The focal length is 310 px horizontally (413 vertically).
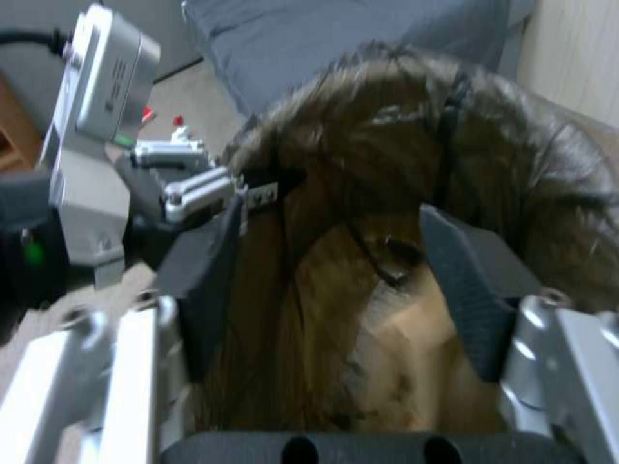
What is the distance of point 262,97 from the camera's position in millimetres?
638

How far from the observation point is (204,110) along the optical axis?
1443 mm

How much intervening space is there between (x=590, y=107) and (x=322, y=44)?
2.371 feet

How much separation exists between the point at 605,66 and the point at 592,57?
0.031 meters

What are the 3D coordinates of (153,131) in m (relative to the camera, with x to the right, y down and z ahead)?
(-0.716, -0.349, 1.437)

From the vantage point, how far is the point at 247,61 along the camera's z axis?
759mm

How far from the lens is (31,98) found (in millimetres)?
1630

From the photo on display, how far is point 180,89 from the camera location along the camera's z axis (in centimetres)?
168.8

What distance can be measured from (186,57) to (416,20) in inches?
61.97

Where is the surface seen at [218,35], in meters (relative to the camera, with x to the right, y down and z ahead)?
(-0.277, -0.446, 0.946)

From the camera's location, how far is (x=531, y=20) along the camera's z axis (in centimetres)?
87.9

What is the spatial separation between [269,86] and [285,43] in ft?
0.589

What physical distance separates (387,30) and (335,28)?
133 millimetres

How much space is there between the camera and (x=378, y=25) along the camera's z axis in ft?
2.312

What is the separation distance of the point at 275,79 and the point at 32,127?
1.696 metres

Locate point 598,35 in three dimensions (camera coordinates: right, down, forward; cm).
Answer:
(69.3, -36.1, 76.4)

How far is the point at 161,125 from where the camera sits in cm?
146.3

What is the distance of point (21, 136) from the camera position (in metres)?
1.506
